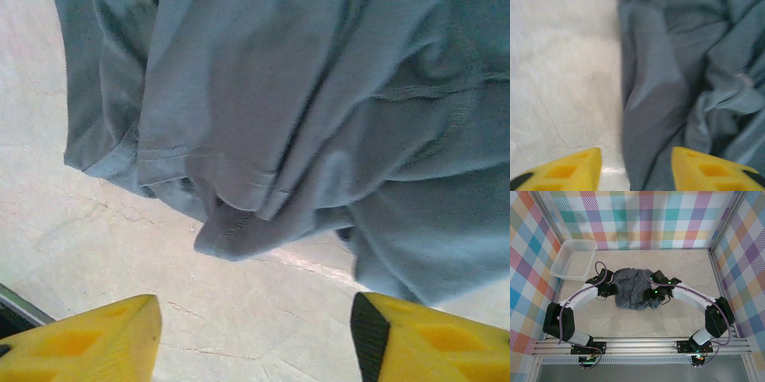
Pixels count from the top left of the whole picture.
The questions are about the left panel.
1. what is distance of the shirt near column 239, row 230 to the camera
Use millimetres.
About 164 millimetres from the camera.
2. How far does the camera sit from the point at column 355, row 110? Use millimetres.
About 122 millimetres.
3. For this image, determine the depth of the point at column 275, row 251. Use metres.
That's 0.201 metres.
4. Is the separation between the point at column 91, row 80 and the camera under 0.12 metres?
no
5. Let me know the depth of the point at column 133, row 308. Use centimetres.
Estimated at 8.0 centimetres.
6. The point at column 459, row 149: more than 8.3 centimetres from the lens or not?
yes
